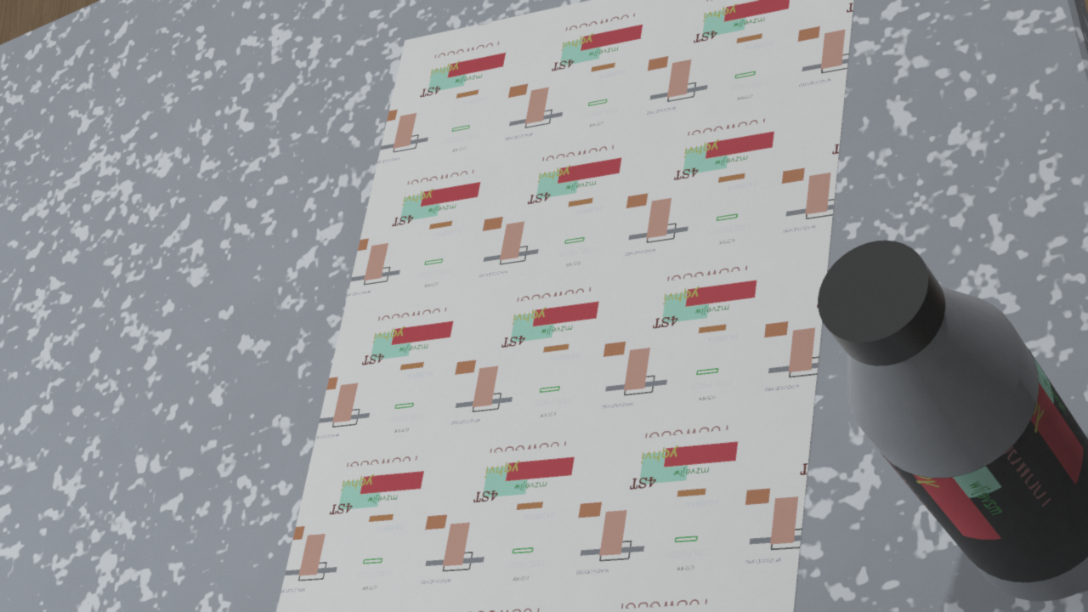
Kindly provide the distance between pixel 608,31 and pixel 960,525. Give it in m. Answer: 0.319 metres
Estimate the camera's range to pixel 511,568. Give it in m. Answer: 0.734 metres
Would you say pixel 505,19 is behind the bottle at 964,418, depth-wise, from the camera's view? (yes/no) Answer: yes
Next, the distance between pixel 505,19 and the bottle at 964,418. Give it in m. Answer: 0.385 metres
Looking at this photo, what's the depth of pixel 960,525, in m? Answer: 0.593 metres
